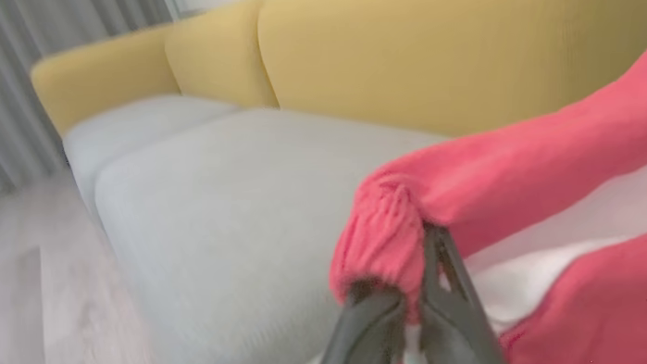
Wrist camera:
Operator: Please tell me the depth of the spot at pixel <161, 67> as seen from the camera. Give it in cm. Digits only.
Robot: 251.6
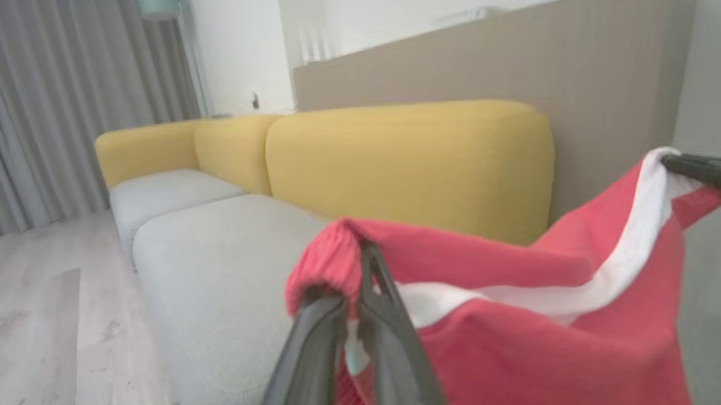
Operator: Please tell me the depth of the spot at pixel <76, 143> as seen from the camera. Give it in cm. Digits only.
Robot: 266.6
